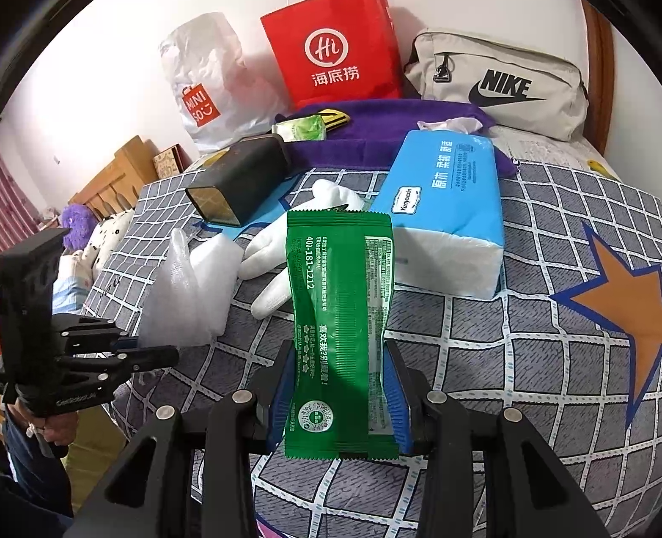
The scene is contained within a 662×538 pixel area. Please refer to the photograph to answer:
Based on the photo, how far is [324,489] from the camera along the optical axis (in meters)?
0.100

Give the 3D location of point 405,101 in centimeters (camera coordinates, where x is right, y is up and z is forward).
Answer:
(12.7, 29.7, 37.8)

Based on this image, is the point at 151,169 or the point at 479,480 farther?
the point at 151,169

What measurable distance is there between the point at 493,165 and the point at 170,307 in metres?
0.270

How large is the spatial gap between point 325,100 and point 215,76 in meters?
0.232

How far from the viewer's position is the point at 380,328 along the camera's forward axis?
11.4cm

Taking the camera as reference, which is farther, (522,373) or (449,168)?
(449,168)

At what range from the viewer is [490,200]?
138mm

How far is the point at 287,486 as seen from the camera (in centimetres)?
10.6

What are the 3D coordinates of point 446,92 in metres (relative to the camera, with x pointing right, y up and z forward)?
(0.194, 0.305, 0.339)

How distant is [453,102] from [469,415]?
453 mm

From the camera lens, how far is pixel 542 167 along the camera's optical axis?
218mm

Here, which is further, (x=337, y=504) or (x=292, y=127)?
(x=292, y=127)

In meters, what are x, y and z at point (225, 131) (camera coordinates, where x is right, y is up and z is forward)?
(-0.230, 0.300, 0.478)

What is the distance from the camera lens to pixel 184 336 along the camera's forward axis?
6.79 inches

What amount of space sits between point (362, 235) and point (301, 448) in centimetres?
10.7

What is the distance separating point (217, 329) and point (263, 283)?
0.183ft

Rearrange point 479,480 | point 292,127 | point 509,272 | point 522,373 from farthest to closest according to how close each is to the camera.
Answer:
point 292,127 > point 509,272 > point 522,373 > point 479,480

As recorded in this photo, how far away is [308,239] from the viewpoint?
0.126 metres

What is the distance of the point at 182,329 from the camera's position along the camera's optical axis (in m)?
0.170

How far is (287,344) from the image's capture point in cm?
11.0

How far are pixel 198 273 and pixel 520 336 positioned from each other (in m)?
0.223

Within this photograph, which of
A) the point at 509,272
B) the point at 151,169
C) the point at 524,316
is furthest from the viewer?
the point at 151,169
